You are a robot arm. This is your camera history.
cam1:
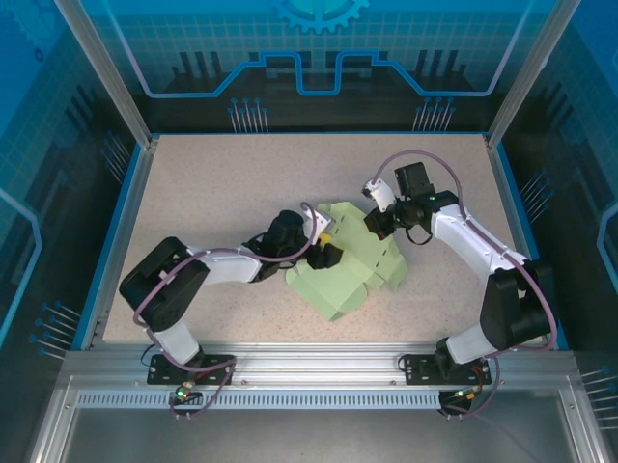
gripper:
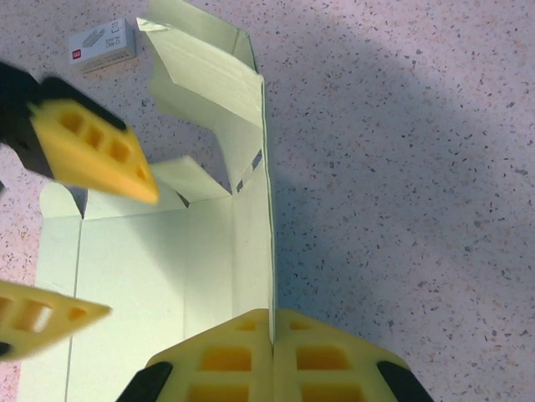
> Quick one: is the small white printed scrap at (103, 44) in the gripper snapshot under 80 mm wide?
yes
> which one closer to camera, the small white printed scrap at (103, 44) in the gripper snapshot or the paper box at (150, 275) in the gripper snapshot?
the paper box
